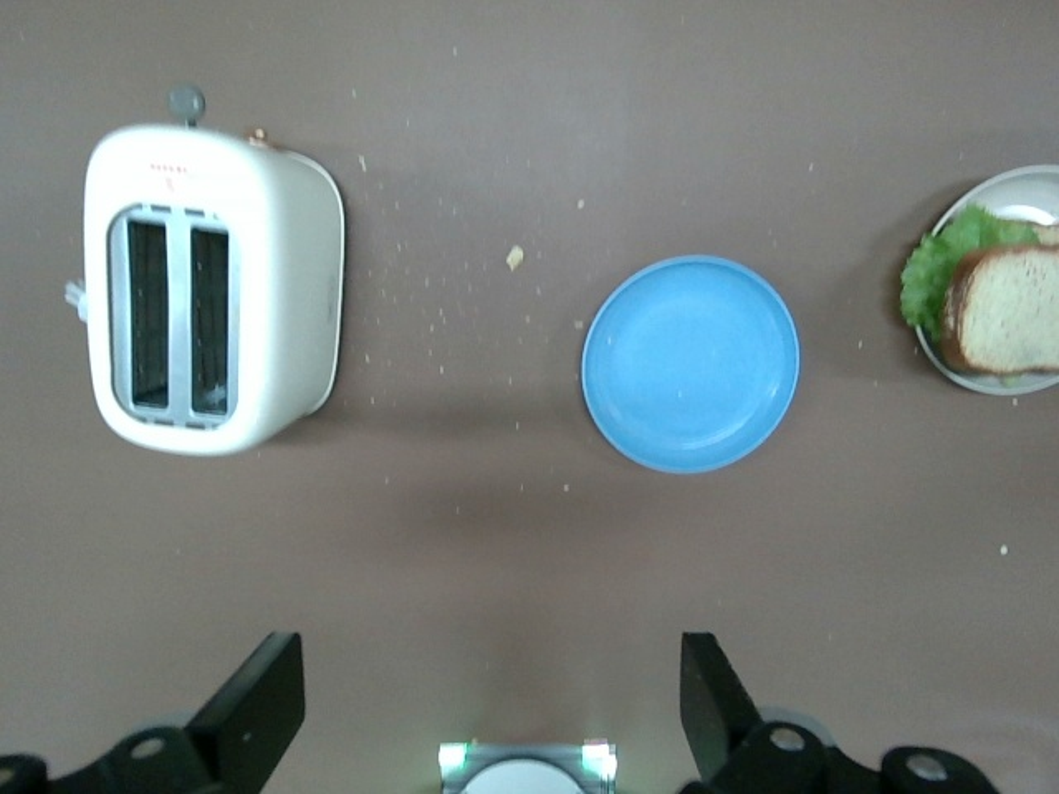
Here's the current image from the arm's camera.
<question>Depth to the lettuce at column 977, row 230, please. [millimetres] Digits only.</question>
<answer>546</answer>
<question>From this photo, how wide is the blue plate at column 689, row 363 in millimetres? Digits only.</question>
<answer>197</answer>
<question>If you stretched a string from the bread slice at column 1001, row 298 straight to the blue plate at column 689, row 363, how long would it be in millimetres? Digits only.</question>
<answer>263</answer>
